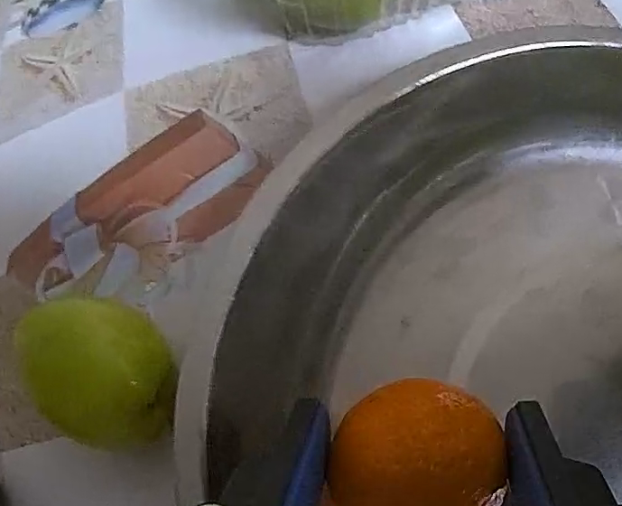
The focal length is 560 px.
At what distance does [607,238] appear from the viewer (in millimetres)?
154

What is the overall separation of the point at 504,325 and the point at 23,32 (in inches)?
10.01

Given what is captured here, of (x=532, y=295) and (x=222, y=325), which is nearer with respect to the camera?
(x=222, y=325)

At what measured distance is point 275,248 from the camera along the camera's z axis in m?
0.138

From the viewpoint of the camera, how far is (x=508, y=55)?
148 mm

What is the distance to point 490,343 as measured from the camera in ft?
0.484

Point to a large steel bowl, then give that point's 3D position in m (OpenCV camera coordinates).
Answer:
(582, 192), at (0.085, -0.020, 0.160)

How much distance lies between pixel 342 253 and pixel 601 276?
78 millimetres

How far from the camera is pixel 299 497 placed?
0.089 metres

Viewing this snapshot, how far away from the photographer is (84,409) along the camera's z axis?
12.7 centimetres

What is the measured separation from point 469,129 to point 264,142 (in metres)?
0.070

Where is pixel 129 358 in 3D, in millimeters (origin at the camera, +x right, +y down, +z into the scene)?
(-45, 25, 129)

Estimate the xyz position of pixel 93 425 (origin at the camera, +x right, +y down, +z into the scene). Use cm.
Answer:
(-5.6, 4.2, 12.7)

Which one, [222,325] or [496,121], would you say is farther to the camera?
[496,121]

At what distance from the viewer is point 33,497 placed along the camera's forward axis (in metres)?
0.150

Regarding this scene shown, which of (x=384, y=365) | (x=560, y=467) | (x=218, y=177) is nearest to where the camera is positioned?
(x=560, y=467)

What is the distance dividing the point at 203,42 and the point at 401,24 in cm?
7.9

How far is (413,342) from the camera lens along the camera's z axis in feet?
0.493
